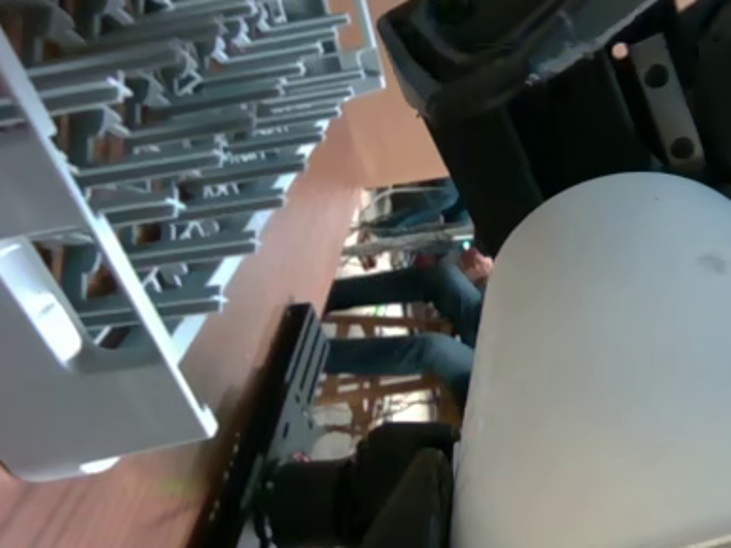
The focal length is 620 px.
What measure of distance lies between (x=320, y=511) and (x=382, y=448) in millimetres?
62

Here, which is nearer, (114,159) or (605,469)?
(605,469)

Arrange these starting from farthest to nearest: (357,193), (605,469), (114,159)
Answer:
(357,193)
(114,159)
(605,469)

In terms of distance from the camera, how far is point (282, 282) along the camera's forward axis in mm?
614

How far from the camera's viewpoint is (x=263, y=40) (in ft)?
1.805

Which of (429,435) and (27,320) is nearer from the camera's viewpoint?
(27,320)

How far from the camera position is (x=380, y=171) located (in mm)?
931

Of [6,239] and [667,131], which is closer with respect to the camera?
[667,131]

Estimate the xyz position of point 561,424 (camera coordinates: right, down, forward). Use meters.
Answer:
(0.022, 0.017, 0.067)

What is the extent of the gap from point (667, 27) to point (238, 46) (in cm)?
45.7

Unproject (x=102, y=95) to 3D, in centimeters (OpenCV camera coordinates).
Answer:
(-10.5, -7.3, 26.6)

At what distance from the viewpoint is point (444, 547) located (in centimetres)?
7.3

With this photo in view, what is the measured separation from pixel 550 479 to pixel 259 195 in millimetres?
383

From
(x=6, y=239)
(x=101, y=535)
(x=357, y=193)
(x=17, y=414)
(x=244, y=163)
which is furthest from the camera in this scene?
(x=357, y=193)

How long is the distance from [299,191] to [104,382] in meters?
0.435

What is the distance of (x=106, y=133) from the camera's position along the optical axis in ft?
1.280

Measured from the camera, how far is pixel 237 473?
47.6 cm

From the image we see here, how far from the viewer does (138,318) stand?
249 millimetres

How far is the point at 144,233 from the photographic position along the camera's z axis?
41.7cm

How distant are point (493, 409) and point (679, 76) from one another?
0.110 metres

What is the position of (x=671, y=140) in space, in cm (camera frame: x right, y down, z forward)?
(7.8, -3.4, 14.7)

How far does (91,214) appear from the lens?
0.758ft

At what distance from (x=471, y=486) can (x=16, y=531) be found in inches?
12.13
